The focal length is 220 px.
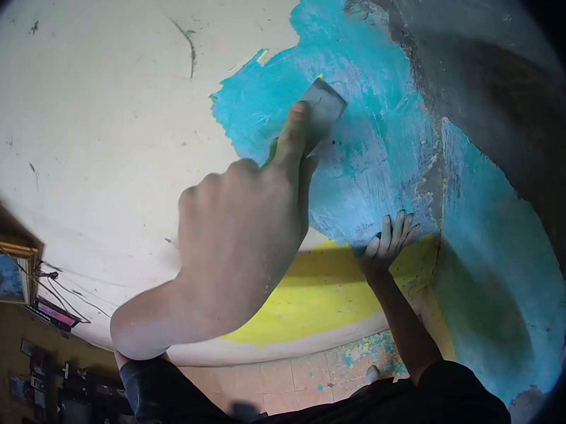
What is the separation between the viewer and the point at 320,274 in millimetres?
459

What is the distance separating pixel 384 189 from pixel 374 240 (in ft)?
0.361

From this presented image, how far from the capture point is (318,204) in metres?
0.304

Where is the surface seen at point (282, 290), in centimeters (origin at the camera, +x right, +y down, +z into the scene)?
(0.0, 18.5, 49.1)

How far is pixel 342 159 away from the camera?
0.835 ft

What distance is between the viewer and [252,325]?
67.3 cm

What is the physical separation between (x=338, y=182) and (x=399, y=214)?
0.483 ft

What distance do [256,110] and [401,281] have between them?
63.0cm

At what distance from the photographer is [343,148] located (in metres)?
0.244

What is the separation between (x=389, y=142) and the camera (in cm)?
24.1

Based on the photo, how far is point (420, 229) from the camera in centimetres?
38.8

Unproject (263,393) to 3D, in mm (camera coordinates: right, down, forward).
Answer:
(-130, 1531, 1362)

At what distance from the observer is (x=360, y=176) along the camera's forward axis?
0.903ft

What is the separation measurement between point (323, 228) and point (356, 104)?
0.199m

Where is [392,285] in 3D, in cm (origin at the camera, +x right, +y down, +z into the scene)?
(23.3, 15.2, 40.0)

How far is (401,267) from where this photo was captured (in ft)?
1.658
